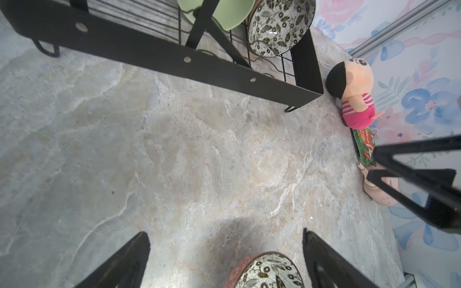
To point the jaws dead-on at the green bowl at (233, 11), how much should they move horizontally and vertically in the tool frame, in inches? Round it. Say it as you would aloud.
=> Right by zero inches, then up by six inches
Where do I need to move, side to side and up and down, to be pointing at the black dish rack at (141, 33), in inches? Round it. Say it as you would aloud.
=> Left by three inches, then up by four inches
What's the approach-axis offset to the black dish rack at (141, 33) from the fingertips, in inches? Round it. Say it as you would aloud.
=> Five inches
What distance along the pointing axis separates the jaws from the green bowl at (233, 11), in inches? Round it. Say it as you would aloud.
=> Ten inches
